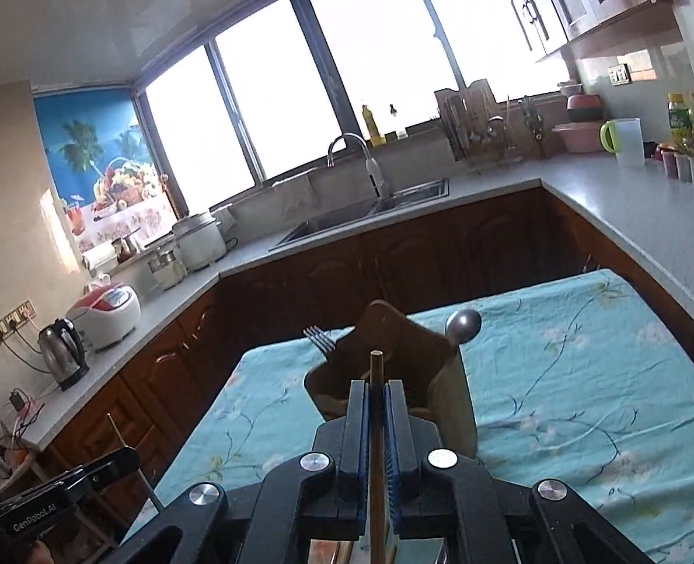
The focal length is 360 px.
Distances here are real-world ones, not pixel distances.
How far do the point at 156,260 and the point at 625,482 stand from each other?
80.98 inches

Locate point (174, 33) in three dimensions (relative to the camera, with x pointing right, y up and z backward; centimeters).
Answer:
(-113.7, 159.8, -170.7)

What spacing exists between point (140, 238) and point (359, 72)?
161.4cm

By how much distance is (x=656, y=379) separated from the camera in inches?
11.52

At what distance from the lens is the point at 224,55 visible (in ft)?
6.17

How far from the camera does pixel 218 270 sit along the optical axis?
65.60 inches

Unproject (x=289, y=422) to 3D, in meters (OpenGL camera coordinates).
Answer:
(-0.091, -0.213, -0.516)

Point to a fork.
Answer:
(320, 340)

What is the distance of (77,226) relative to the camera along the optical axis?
1.54m

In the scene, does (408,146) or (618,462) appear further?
(408,146)

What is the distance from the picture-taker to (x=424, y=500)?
0.07 metres

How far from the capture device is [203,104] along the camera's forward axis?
6.683 ft

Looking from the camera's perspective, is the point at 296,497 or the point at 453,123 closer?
the point at 296,497

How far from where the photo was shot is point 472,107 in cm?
138.6

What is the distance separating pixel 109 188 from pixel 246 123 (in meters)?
0.95

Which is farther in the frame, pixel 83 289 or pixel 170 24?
pixel 170 24

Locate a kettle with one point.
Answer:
(63, 355)

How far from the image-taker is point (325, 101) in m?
1.88

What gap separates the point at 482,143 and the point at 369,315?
1359 mm

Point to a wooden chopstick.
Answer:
(376,364)
